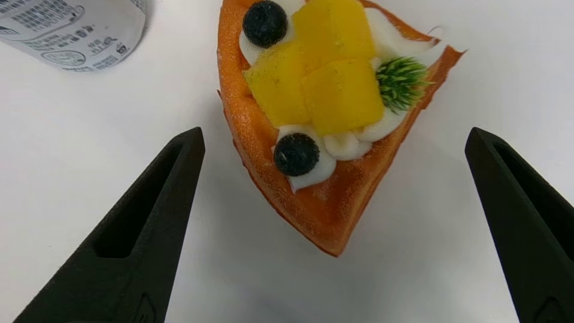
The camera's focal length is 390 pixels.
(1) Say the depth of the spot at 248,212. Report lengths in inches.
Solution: I'd say 6.7 in.
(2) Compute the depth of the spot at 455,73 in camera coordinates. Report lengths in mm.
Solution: It's roughly 176 mm from the lens.
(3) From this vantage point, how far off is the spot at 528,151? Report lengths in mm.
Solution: About 171 mm from the camera.
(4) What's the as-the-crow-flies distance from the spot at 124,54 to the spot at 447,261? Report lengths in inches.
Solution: Looks like 6.6 in.
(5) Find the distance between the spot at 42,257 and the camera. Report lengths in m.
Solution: Roughly 0.168 m.
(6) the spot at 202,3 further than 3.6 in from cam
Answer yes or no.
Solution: yes
